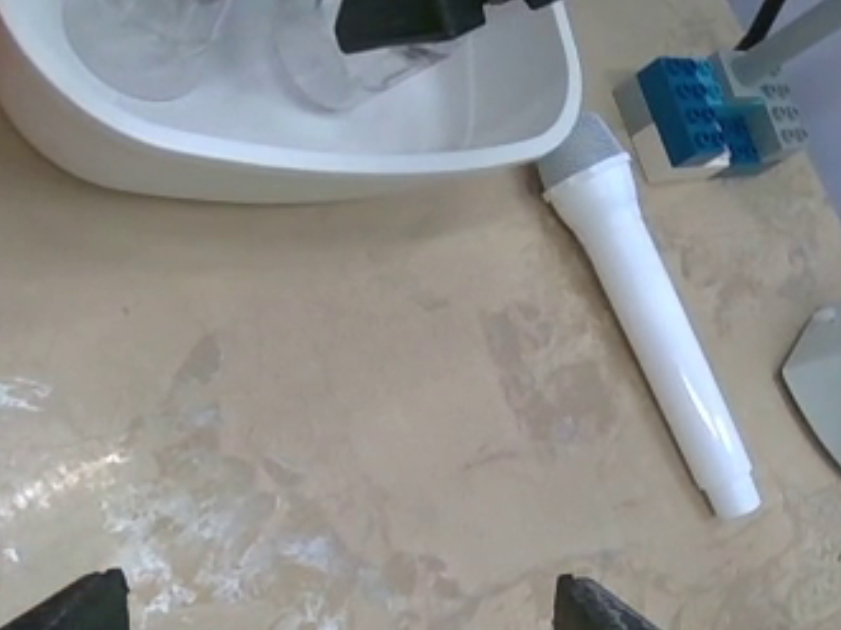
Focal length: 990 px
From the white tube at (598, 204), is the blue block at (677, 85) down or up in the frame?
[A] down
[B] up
B
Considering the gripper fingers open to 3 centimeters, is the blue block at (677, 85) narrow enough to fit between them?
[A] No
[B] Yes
A
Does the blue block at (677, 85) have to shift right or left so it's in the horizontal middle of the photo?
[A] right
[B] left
B
